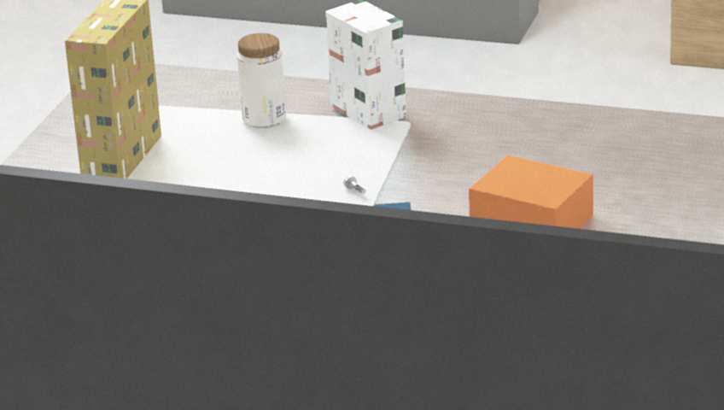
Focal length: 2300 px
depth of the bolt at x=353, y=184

Approximately 3.14 m.

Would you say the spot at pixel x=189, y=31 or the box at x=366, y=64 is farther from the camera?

The spot at pixel x=189, y=31 is farther.

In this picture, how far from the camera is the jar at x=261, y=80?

The camera is 3.29 m from the jar at x=261, y=80.

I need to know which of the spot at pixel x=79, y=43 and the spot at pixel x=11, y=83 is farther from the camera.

Probably the spot at pixel x=11, y=83.

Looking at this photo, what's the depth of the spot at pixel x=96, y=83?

About 3.12 m from the camera.

